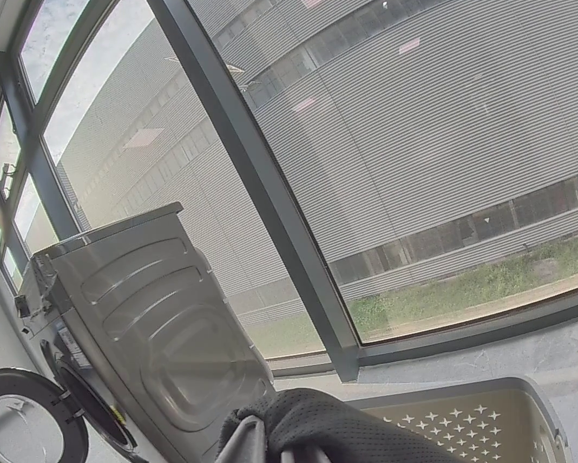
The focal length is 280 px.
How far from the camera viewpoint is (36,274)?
0.384m

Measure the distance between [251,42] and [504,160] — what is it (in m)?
0.916

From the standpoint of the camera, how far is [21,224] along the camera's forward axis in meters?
2.150

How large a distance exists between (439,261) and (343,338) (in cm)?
43.7

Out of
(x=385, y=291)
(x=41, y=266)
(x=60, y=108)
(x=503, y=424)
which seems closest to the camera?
(x=503, y=424)

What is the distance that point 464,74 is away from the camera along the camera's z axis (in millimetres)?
720

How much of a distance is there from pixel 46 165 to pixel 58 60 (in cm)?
74.6

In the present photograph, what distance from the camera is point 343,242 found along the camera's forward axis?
3.338 ft

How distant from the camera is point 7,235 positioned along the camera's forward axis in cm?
231.5

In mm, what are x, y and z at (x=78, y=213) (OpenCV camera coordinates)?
(-1435, -162, 1635)

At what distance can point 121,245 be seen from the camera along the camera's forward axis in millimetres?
548

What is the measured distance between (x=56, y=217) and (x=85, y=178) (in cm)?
38.8

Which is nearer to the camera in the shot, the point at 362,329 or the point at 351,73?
the point at 351,73

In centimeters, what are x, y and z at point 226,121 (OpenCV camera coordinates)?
(-19.4, -35.8, 86.8)

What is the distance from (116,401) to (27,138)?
218.0cm

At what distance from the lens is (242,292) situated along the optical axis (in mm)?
1250

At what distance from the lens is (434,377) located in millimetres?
792

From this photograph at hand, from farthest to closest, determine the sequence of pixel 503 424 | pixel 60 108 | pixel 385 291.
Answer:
pixel 60 108 > pixel 385 291 > pixel 503 424

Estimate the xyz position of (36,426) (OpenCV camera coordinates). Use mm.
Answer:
(-765, 574, 518)

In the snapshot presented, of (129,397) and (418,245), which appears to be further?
(418,245)

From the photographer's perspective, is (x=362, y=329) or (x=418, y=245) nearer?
(x=418, y=245)

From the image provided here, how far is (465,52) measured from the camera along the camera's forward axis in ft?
2.292

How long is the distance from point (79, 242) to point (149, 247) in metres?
0.166
